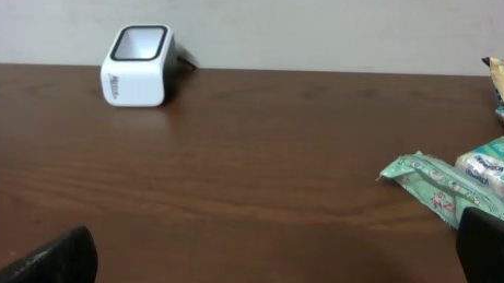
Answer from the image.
[request] If the gripper moves 9.5 inches in the direction it points, is it still short of the green packet at column 443, row 188, or not?
[reply] No
[request] You're trying to reach the green packet at column 443, row 188. Move left or right? Tell me briefly.
[reply] Right, no doubt.
